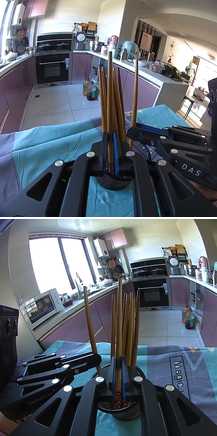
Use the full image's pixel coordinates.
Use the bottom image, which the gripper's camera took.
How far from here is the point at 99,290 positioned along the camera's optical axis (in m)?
1.68

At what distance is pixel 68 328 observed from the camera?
80.7 centimetres

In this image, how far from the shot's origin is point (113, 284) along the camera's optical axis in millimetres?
1792

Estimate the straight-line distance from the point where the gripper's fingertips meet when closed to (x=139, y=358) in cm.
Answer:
16.1

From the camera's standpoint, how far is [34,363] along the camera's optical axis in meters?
0.11

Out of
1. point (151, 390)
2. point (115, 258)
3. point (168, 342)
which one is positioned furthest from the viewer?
point (115, 258)

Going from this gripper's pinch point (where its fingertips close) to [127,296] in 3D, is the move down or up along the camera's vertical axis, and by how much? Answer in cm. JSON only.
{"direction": "up", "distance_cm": 9.4}

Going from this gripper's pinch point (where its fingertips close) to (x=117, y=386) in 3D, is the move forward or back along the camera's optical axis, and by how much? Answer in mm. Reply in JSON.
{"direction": "back", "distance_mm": 20}

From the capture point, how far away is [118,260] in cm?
233.7

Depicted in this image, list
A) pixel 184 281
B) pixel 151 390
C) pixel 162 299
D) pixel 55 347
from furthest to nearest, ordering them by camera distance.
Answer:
pixel 162 299 → pixel 184 281 → pixel 55 347 → pixel 151 390

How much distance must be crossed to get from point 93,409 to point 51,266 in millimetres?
1811

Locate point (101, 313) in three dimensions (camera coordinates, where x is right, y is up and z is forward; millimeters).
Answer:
(-90, 175, 1222)

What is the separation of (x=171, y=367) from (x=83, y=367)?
0.21 m

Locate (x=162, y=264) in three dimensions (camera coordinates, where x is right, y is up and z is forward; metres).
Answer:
(1.194, 1.511, 1.812)

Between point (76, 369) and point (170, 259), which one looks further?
point (170, 259)

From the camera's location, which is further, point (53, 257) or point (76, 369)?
point (53, 257)

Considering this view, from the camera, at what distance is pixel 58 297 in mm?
921

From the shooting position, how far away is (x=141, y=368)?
0.772 feet

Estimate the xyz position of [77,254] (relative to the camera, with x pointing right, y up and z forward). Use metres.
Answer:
(-0.688, 1.520, 1.675)

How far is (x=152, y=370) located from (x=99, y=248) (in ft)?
8.44

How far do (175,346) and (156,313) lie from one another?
6.506 feet

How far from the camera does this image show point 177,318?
1606 mm

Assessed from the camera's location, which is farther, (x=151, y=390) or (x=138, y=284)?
(x=138, y=284)

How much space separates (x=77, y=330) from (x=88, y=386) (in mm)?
864

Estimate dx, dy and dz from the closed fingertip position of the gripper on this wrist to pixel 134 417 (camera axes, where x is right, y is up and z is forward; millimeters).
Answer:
(32, -119, 4)

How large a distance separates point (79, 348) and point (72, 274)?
1721 mm

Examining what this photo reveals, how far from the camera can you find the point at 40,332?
60.2cm
